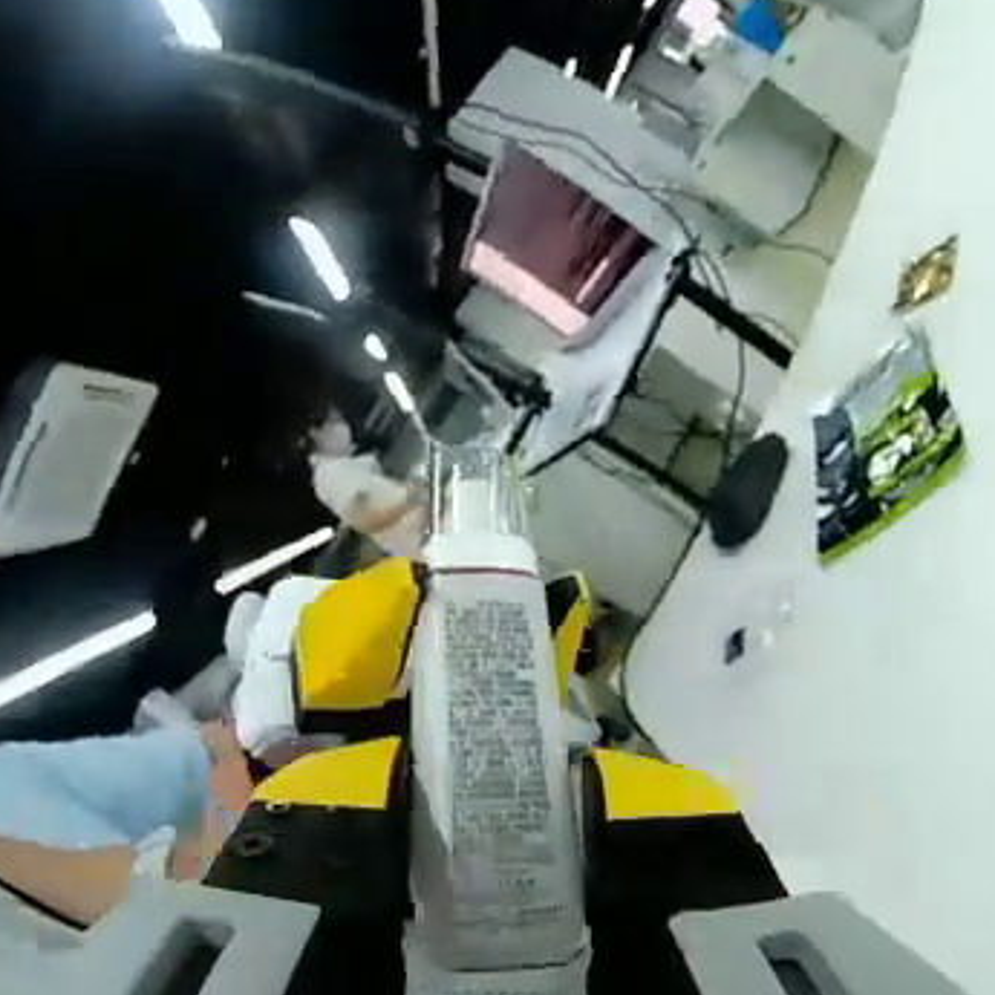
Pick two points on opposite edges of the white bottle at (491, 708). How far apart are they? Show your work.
Actual span ≈ 2.6 cm
Edge pixels: (414, 713), (561, 704)
Span in the image = √((561 - 414)² + (713 - 704)²) = 147 px
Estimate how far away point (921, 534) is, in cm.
24.8
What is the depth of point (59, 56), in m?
1.242
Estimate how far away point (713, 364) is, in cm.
189.8
